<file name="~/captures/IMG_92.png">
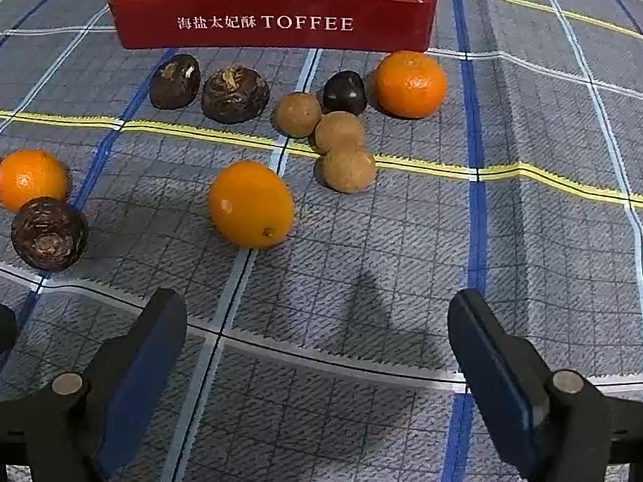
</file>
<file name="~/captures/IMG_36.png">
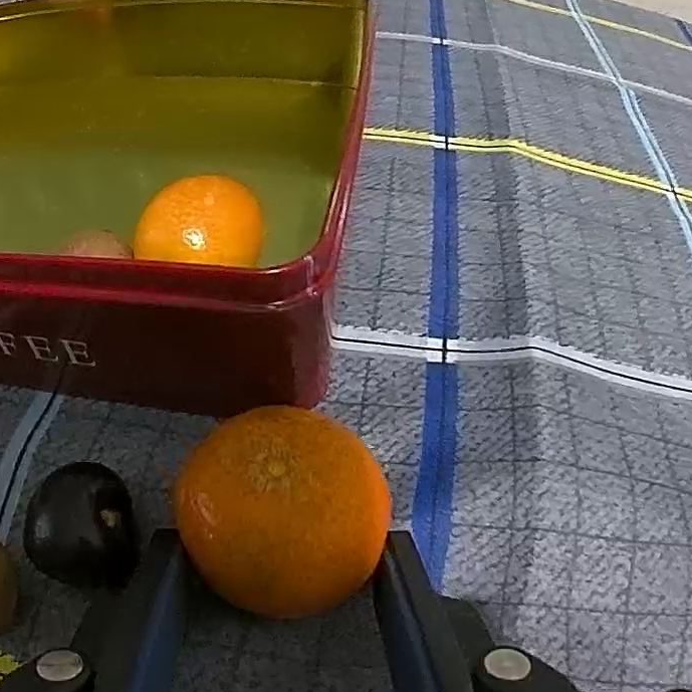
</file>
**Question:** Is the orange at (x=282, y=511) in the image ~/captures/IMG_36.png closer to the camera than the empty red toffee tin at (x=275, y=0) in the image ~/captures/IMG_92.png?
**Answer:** yep

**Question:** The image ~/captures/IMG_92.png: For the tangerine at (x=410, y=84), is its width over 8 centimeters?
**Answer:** nope

